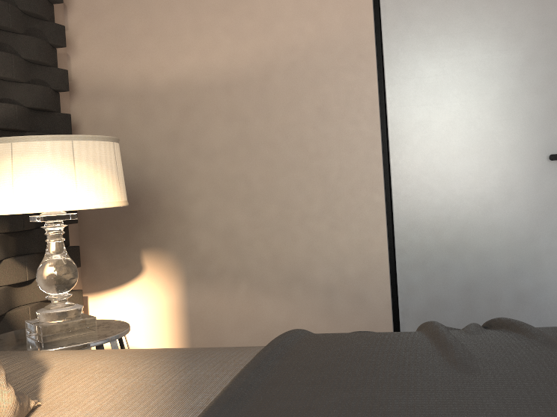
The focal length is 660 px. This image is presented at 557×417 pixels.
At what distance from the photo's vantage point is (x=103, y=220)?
10.7ft

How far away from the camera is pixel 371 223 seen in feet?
9.70

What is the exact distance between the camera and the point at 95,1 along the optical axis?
10.6ft

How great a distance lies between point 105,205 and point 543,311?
1.91 metres

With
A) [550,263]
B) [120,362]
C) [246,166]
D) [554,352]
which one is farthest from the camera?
[246,166]

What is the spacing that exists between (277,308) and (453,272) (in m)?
0.83

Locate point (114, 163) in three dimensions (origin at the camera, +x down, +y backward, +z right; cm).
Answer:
(-15, -219, -52)

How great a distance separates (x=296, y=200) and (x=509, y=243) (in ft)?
3.24

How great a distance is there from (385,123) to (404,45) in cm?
37

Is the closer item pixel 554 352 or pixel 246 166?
pixel 554 352

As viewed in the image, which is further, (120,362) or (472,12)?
(472,12)

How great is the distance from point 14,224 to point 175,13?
1196mm

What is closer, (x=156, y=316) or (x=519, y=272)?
(x=519, y=272)

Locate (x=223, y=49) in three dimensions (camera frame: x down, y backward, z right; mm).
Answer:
(-738, -3087, -251)

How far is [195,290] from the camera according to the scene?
3177mm

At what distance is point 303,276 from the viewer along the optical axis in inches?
120

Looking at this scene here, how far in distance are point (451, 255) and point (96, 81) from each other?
1.86 m

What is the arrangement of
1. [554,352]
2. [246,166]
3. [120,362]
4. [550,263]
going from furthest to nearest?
[246,166]
[550,263]
[120,362]
[554,352]

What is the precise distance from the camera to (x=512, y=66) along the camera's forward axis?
9.25 ft

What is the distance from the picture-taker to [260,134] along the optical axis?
3.06 m

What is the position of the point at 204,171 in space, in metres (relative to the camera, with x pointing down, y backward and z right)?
(-0.17, -3.14, -0.34)

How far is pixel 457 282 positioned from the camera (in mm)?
2929

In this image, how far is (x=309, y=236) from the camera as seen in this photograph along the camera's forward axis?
3.03m
